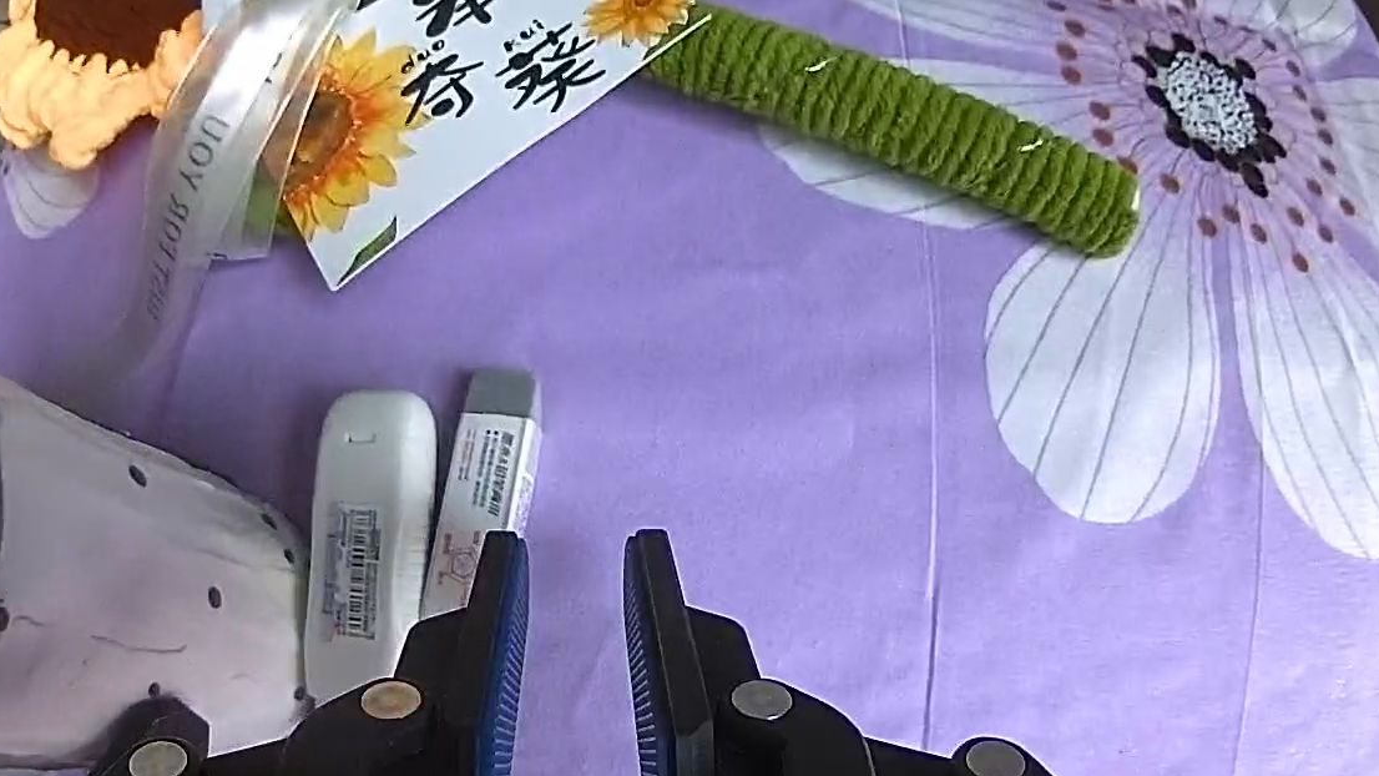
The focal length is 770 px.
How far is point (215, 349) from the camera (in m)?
0.196
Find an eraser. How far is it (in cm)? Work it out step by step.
Location: (490, 475)
Opposite edges: (443, 487), (530, 504)
Span in the image = √((530 - 443)² + (504 - 487)²) = 89 px
Actual span ≈ 1.8 cm
Depth = focal length × actual span / span in the image = 770 × 1.8 / 89 = 15.6 cm
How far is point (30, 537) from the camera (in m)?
0.085
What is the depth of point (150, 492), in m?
0.119
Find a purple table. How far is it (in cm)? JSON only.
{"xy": [837, 376], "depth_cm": 15.5}
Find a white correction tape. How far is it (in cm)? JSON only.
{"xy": [369, 513], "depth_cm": 14.9}
